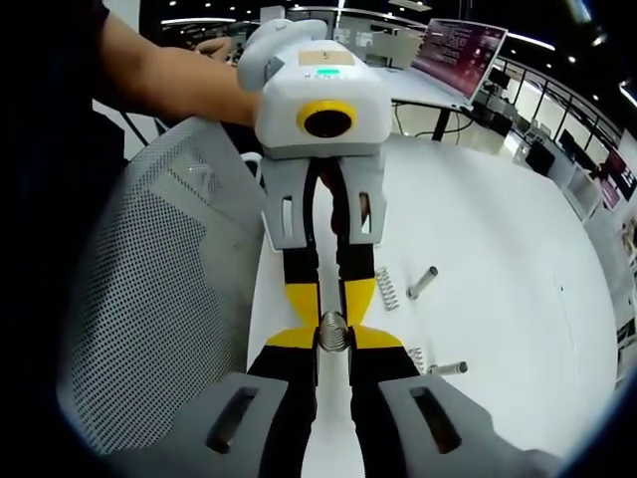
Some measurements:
The distance from the camera to the surface at (x=263, y=313) is 0.213 metres.
The distance from the camera to the surface at (x=349, y=237) is 0.132 metres.
The distance from the camera to the surface at (x=334, y=358) is 0.187 metres.
The distance from the camera to the surface at (x=361, y=131) is 0.097 metres.
The distance from the camera to the surface at (x=178, y=98) is 0.161 metres.
The distance from the camera to the surface at (x=304, y=319) is 0.133 metres.
The segment joining the surface at (x=304, y=319) and the surface at (x=488, y=125) has a length of 5.207 metres.
Along the camera's viewing axis, the surface at (x=488, y=125) is 3.112 metres out.
